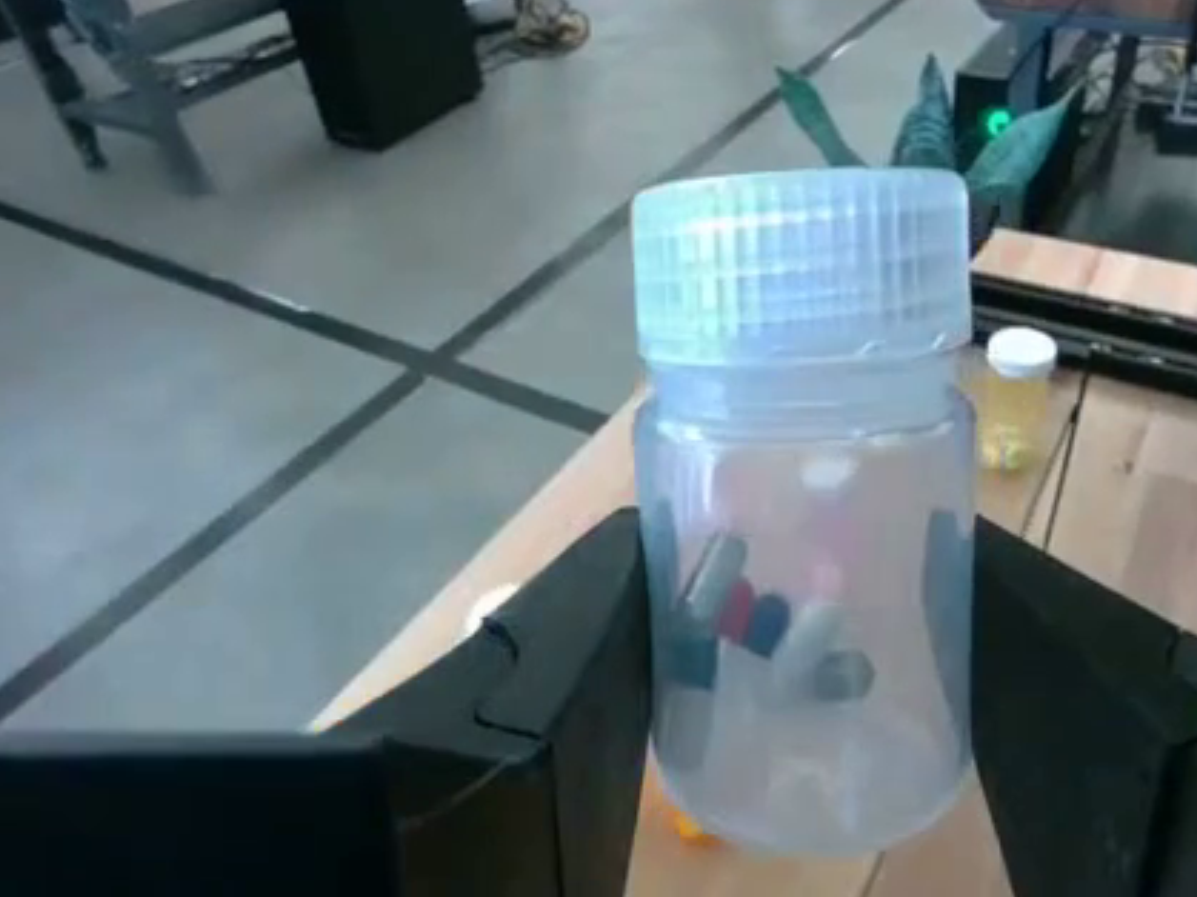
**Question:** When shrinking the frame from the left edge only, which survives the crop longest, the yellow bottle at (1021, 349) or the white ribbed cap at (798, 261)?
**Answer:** the yellow bottle

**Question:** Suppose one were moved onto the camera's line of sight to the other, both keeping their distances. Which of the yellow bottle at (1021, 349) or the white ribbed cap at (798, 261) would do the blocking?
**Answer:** the white ribbed cap

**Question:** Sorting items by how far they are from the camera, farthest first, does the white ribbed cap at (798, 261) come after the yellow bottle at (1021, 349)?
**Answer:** yes

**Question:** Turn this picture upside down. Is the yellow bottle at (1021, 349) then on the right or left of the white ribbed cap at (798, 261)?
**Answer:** left

